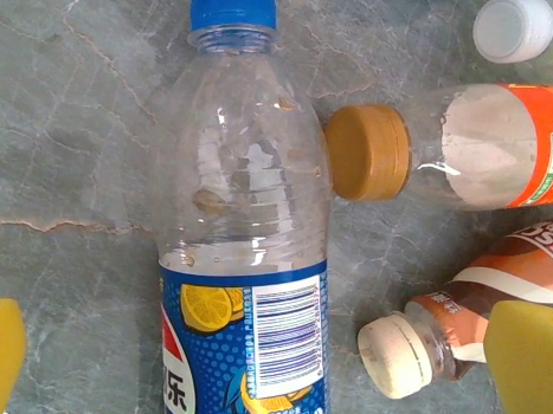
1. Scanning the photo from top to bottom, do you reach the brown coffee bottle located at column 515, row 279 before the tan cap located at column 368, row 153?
no
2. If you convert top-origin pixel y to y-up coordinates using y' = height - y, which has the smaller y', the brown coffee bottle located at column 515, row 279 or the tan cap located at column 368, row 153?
the brown coffee bottle
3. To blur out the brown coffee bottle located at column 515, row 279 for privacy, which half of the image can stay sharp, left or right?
left
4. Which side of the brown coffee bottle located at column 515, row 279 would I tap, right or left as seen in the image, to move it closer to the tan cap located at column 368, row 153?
right
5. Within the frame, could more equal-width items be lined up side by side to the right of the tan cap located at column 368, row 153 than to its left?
no
